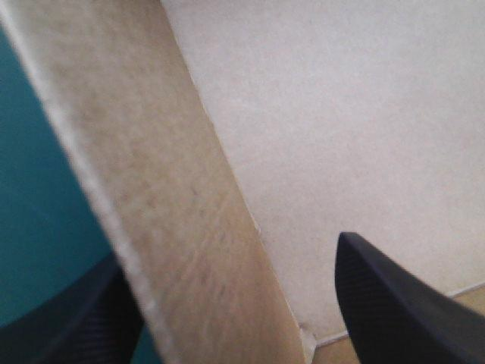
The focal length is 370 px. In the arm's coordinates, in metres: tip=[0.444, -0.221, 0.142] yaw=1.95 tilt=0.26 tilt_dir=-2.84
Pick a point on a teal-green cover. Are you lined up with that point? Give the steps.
Teal-green cover: pixel (38, 190)
Going straight down, the gripper lands at: (240, 220)
Error right in the picture ≈ -0.089 m
Error up in the picture ≈ 0.016 m
Picture right, in the arm's axes = (cos(yaw), sin(yaw)) = (cos(1.95), sin(1.95)) = (-0.370, 0.929)
Picture up, in the arm's axes = (-sin(yaw), cos(yaw)) = (-0.929, -0.370)
Move = error right * picture right + error up * picture up = -0.089 * (-0.370, 0.929) + 0.016 * (-0.929, -0.370) = (0.018, -0.089) m
Goal = tip + move = (0.444, -0.221) + (0.018, -0.089) = (0.462, -0.310) m
Distance to move = sqrt(0.018^2 + (-0.089)^2) = 0.091 m
Lined up (within 0.02 m)? 0.091 >= 0.02, so no
